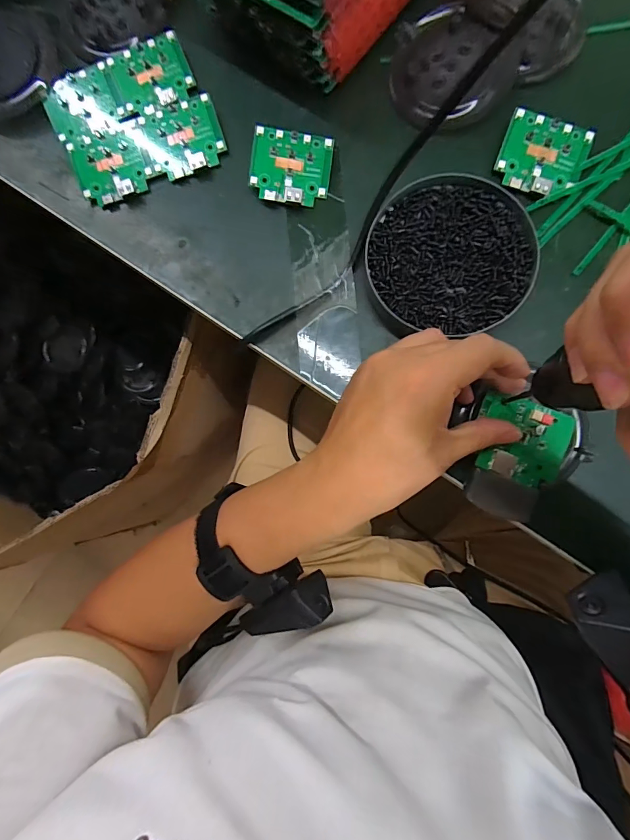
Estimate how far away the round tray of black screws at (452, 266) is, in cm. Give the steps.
Endpoints: (363, 256), (540, 256)
Physical span ≈ 12.4 cm
Span in the image = 540 − 363 = 177 px
Focal length ≈ 400 px
Distance from the camera = focal length × physical span ÷ span in the image = 400 × 12.4 ÷ 177 = 28.0 cm
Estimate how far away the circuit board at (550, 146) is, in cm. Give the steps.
Endpoints: (502, 142), (581, 168)
Physical span ≈ 6.0 cm
Span in the image = √((581 − 502)² + (168 − 142)²) = 83 px
Distance from the camera = focal length × physical span ÷ span in the image = 400 × 6.0 ÷ 83 = 28.9 cm
